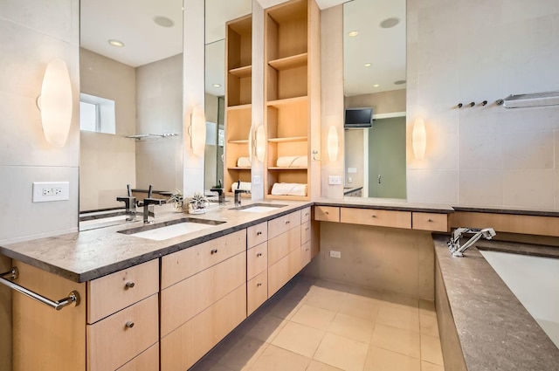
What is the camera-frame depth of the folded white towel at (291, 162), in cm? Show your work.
Edge pixels: (276, 162), (307, 161)
Real span across the view ≈ 37.1 cm
Span in pixels = √((307 - 276)² + (162 - 161)²) = 31 px
Focal length ≈ 260 px
Depth = focal length × real span / span in pixels = 260 × 37.1 / 31 = 311.2 cm
